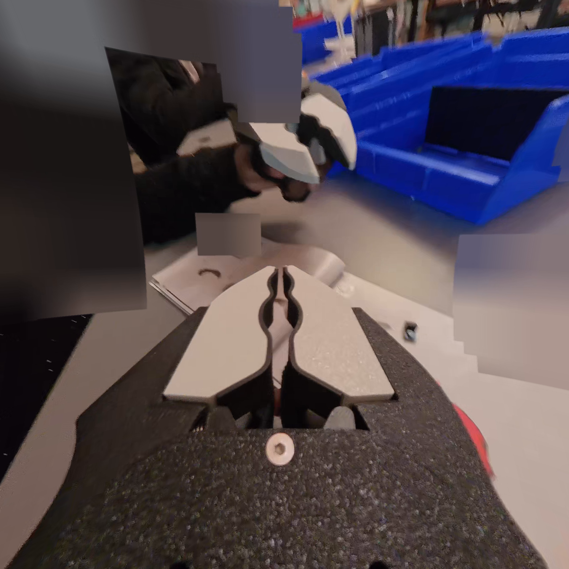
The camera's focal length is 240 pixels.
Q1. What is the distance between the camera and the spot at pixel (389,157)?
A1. Close to 270 mm.

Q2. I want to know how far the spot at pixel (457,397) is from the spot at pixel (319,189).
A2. It comes to 308 mm.

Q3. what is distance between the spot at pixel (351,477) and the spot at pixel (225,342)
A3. 50 mm

